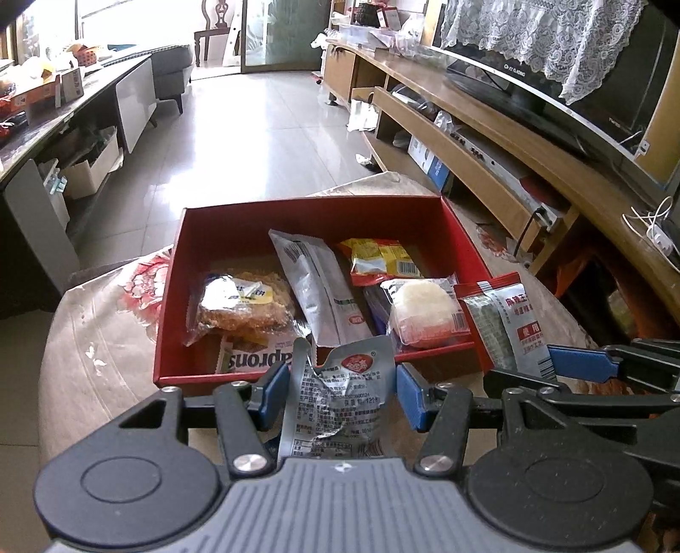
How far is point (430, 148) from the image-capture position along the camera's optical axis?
621mm

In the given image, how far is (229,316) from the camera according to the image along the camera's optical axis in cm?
23.4

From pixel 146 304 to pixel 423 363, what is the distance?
271mm

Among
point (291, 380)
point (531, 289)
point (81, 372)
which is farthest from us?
point (531, 289)

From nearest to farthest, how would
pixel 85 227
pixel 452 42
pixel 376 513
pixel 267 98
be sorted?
pixel 376 513, pixel 85 227, pixel 452 42, pixel 267 98

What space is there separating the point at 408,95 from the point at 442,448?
0.902 meters

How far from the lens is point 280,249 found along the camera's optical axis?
0.298m

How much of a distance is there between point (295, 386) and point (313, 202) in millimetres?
213

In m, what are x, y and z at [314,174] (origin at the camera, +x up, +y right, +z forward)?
(0.399, -0.089, 0.985)

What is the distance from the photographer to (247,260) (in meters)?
0.330

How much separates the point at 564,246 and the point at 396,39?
0.953m

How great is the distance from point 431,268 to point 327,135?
108.7 centimetres

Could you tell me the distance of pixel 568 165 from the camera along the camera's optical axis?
421 millimetres

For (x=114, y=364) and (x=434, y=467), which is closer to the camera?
(x=434, y=467)

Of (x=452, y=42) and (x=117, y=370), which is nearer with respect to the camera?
(x=117, y=370)

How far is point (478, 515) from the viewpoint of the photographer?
0.142 feet

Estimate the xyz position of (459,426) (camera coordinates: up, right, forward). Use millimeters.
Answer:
(-35, 31, 76)

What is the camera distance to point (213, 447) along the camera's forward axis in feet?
0.710

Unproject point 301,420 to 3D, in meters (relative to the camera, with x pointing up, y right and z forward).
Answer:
(-0.055, -0.018, 0.135)

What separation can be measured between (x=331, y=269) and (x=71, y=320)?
0.296m

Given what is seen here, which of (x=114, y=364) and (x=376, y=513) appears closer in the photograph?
(x=376, y=513)

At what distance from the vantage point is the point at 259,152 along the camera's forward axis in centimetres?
106.5

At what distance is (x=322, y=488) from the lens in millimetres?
54
